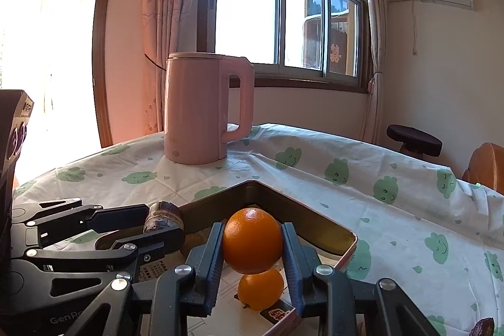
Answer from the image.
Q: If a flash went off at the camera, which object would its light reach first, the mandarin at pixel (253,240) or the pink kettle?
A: the mandarin
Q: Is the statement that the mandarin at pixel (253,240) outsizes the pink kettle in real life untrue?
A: yes
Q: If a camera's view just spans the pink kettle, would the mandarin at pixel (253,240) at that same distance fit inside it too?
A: yes
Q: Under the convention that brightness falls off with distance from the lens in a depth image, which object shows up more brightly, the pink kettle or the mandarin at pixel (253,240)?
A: the mandarin
